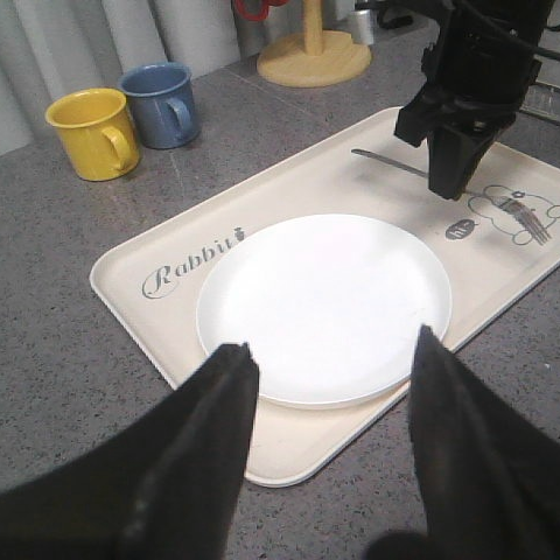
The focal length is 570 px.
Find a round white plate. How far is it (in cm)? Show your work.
Position in the image: (328, 294)
Edge pixels: (197, 311), (450, 311)
Size in the image = 450 - 197 = 253 px
Actual size ≈ 17.8 cm
Depth = focal length × actual size / size in the image = 570 × 17.8 / 253 = 40.1 cm
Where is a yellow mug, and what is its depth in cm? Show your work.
Position in the image: (90, 119)
Edge pixels: (81, 91), (103, 180)
Size in the image = √((103 - 81)² + (180 - 91)²) = 92 px
Actual size ≈ 9.2 cm
Depth = focal length × actual size / size in the image = 570 × 9.2 / 92 = 57.0 cm
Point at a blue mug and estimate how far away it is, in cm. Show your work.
Position in the image: (158, 90)
Edge pixels: (152, 65), (166, 149)
Size in the image = √((166 - 152)² + (149 - 65)²) = 85 px
Actual size ≈ 9.2 cm
Depth = focal length × actual size / size in the image = 570 × 9.2 / 85 = 61.7 cm
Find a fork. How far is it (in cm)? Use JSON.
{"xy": [508, 204], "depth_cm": 45.8}
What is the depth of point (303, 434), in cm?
35.3
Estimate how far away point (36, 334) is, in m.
0.434
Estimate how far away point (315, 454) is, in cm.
34.2
